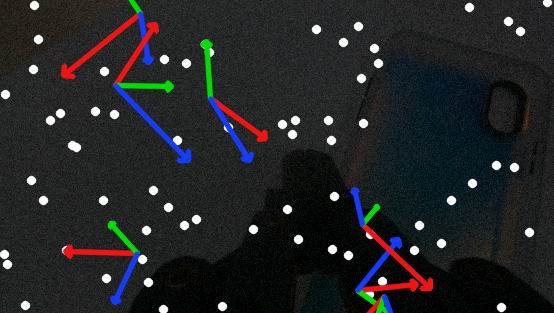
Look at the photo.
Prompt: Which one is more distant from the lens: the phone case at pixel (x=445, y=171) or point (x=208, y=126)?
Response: point (x=208, y=126)

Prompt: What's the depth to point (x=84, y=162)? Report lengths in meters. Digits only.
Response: 0.121

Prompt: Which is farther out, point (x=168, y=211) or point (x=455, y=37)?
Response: point (x=455, y=37)

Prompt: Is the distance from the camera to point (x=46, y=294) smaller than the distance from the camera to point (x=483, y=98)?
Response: Yes.

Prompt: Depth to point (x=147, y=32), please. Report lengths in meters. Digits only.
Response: 0.147

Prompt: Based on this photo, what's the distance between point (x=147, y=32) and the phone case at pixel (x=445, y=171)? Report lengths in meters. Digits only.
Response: 0.153

